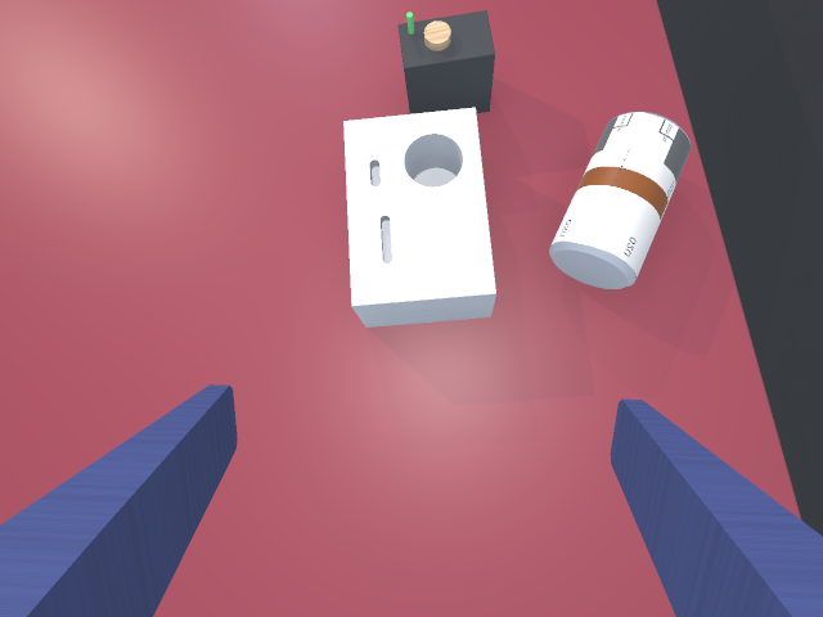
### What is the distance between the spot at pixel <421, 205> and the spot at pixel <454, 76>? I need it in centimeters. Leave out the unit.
11.8

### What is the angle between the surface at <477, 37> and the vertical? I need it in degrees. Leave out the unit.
90

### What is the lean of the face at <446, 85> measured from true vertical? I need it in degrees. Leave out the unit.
0

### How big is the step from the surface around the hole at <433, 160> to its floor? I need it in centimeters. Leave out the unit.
5.2

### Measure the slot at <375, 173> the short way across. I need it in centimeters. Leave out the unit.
0.7

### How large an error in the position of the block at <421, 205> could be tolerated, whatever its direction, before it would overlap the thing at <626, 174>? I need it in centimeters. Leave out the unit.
4.7

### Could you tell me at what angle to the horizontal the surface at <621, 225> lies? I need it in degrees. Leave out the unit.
10

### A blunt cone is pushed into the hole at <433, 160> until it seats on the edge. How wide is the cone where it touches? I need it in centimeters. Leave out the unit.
4.3

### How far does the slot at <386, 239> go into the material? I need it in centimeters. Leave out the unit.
0.8

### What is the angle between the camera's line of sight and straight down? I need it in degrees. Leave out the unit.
15

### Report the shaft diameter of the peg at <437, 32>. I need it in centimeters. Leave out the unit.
2.0

